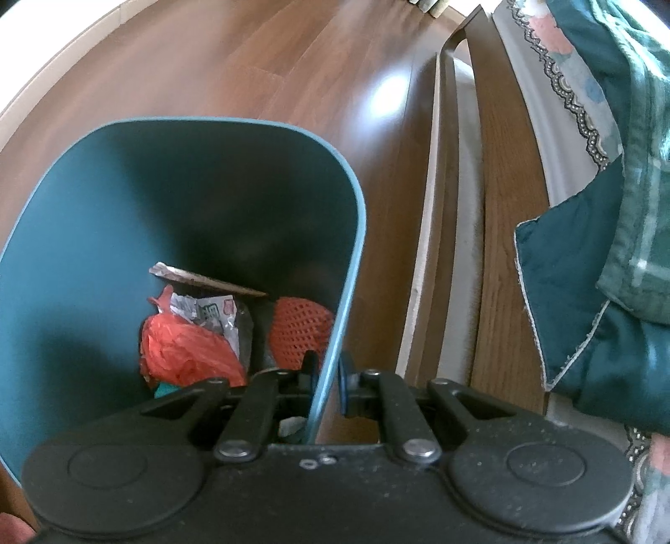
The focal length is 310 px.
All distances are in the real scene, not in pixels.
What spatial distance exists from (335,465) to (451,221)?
0.591 m

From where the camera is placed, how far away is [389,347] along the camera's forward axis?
48.8 centimetres

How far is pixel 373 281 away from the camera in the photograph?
1.659ft

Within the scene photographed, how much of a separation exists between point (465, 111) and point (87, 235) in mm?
846

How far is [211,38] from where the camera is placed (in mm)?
507

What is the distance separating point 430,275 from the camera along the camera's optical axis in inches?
21.42

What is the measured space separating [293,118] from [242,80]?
0.145m

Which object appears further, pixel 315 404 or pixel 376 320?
pixel 376 320

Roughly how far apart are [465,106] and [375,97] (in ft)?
0.880

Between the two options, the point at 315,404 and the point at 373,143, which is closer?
the point at 315,404

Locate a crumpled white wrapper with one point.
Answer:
(214,312)

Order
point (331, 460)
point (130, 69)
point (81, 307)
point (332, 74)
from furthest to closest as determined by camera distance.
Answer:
point (332, 74), point (130, 69), point (81, 307), point (331, 460)

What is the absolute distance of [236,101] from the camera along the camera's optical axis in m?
0.491

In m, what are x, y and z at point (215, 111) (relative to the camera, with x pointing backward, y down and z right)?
(-0.471, -0.316, -0.211)

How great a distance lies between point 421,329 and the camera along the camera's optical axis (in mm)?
508

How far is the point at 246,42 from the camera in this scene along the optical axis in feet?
1.760

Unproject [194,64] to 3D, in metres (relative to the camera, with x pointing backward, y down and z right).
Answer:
(-0.477, -0.462, -0.285)

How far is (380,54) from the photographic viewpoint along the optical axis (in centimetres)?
68.9
